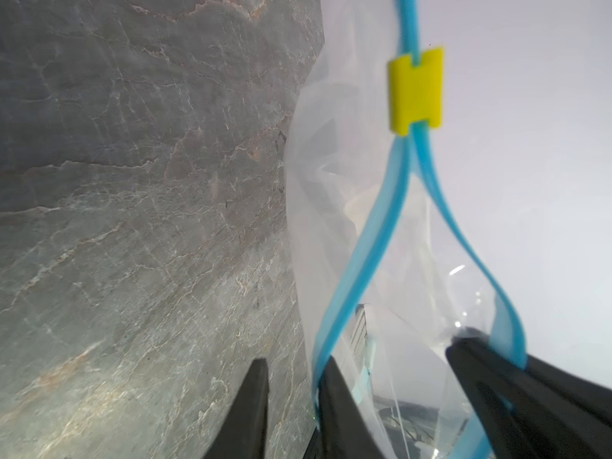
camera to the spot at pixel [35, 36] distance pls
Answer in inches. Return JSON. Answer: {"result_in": 5.0}
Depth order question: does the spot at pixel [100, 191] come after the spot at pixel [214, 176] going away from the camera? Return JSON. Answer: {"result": false}
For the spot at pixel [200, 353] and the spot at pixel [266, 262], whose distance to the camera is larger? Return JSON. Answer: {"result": "spot at pixel [266, 262]"}
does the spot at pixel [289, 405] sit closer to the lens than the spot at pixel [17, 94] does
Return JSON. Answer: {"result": false}
